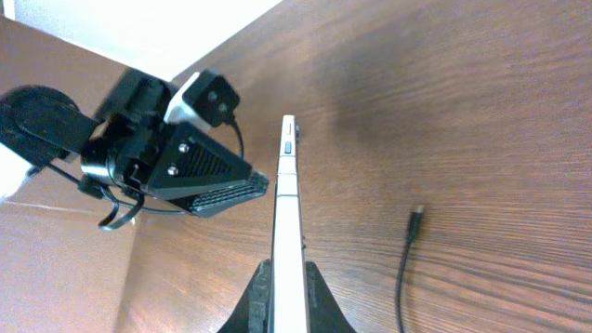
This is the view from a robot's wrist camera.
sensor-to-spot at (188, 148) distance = 9.4 inches.
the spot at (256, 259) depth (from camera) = 16.0 inches.
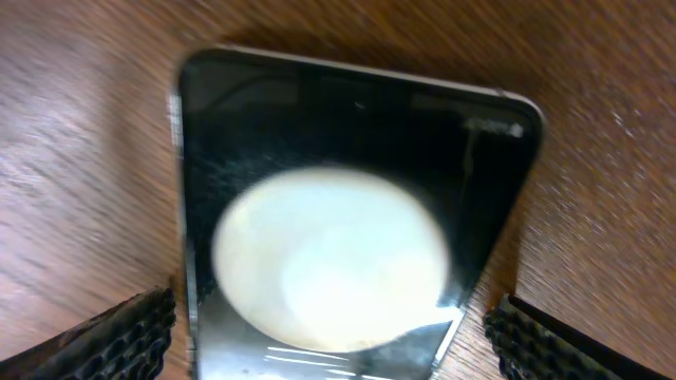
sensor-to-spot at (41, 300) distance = 4.2 inches.
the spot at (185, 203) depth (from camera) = 3.4 inches.
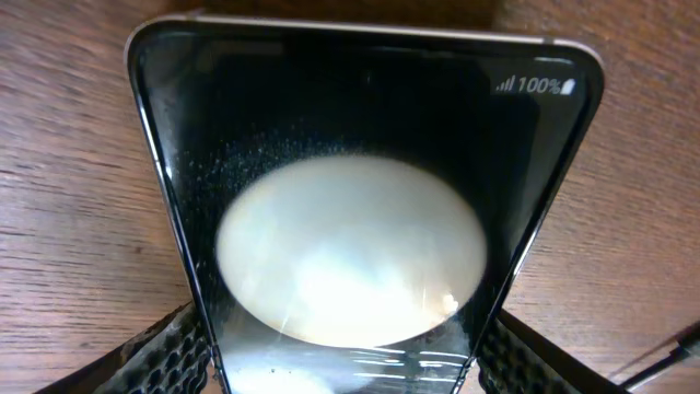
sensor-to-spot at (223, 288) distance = 3.0 inches.
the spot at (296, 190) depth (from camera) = 2.5 inches.
